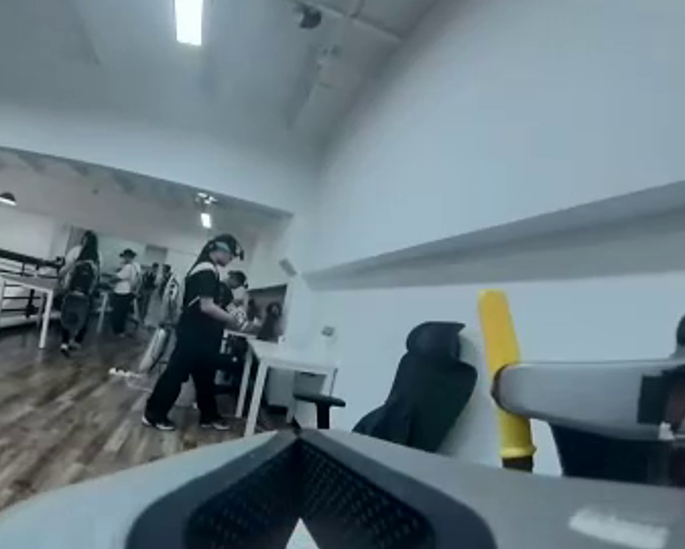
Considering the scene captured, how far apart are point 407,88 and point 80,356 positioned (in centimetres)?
403.6

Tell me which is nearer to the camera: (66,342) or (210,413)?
(210,413)

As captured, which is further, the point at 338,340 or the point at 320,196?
the point at 320,196

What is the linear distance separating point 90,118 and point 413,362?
3735 millimetres

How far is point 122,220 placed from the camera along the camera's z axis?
3937mm

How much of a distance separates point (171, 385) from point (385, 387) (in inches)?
59.41

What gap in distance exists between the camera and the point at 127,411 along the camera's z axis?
1.864 m

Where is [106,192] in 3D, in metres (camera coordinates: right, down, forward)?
(-3.609, -1.345, 3.829)

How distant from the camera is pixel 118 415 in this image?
1.750m

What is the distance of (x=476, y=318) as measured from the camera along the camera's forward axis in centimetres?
120.7

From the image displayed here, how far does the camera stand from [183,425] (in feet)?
6.503

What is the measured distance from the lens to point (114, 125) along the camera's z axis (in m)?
2.499

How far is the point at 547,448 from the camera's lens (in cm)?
76.1

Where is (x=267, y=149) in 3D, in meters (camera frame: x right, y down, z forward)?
(-0.791, -1.386, 3.166)

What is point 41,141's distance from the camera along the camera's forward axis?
214.3cm

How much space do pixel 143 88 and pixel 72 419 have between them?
3311 millimetres

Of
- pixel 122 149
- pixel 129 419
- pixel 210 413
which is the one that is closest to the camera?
pixel 129 419
